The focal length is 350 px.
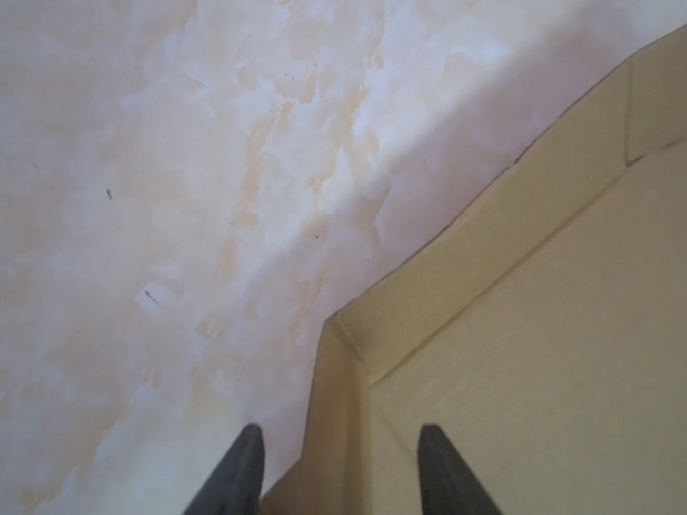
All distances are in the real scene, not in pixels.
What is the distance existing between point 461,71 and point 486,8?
3.5 centimetres

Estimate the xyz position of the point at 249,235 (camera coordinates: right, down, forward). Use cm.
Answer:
(-4.2, -0.9, 15.7)

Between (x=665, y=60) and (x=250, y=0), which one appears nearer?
(x=665, y=60)

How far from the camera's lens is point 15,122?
0.160m

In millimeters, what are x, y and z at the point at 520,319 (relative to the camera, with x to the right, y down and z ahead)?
(76, 25, 155)

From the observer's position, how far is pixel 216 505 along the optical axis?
6.8 centimetres

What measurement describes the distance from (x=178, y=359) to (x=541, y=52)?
0.214 meters

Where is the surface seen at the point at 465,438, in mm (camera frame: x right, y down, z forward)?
(50, 70, 149)

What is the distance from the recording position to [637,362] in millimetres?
155

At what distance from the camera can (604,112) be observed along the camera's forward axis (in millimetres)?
142

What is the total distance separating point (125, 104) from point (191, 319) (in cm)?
9.9

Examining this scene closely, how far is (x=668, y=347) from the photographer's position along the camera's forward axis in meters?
0.157

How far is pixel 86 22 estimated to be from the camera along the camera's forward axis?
0.166 m

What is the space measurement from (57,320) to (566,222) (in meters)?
0.226

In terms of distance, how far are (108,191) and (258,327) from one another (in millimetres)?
89

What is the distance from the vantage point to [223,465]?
0.078m

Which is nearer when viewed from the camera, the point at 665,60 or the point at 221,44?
the point at 665,60

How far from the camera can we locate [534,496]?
0.148m

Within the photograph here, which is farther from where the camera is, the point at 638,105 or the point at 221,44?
the point at 221,44

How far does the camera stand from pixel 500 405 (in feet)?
0.496

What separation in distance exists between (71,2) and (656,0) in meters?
0.289
